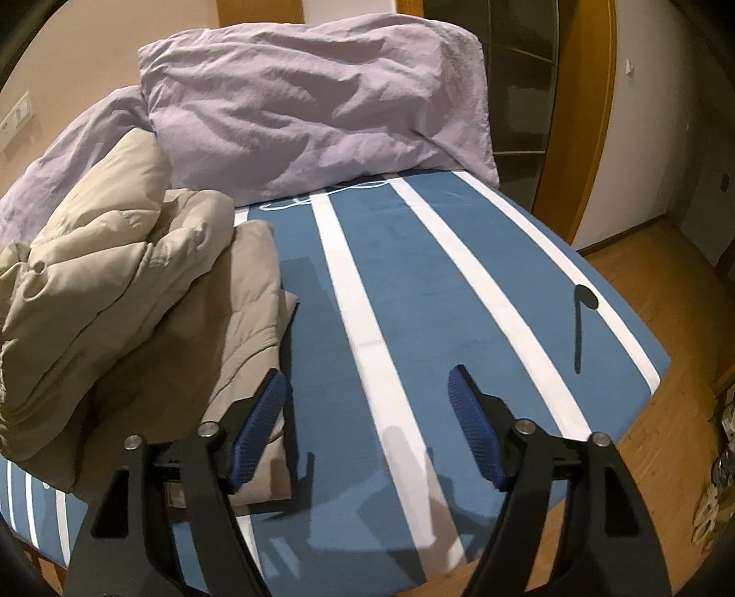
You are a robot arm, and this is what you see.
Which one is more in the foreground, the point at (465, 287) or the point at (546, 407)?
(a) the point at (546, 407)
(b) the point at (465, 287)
a
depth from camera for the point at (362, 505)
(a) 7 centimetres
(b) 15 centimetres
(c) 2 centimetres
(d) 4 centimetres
b
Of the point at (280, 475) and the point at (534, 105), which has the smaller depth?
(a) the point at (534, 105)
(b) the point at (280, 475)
b
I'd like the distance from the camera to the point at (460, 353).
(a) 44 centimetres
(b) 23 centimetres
b
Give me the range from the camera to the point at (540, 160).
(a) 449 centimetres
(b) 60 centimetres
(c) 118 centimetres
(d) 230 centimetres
c
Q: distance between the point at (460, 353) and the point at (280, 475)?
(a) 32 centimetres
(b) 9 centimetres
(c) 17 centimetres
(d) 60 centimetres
c
